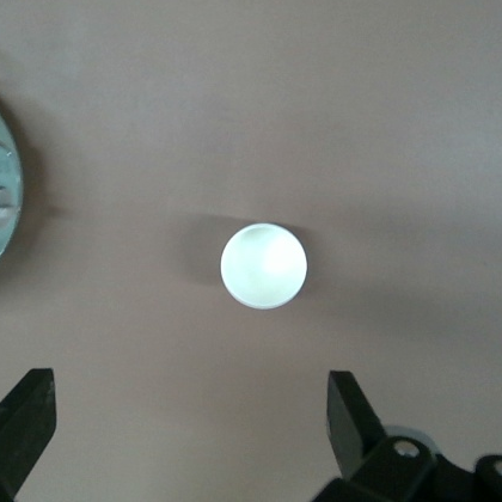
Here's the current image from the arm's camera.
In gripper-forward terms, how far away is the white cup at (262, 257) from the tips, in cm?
approx. 27.0 centimeters

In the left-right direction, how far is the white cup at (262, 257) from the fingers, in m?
0.049 meters to the right

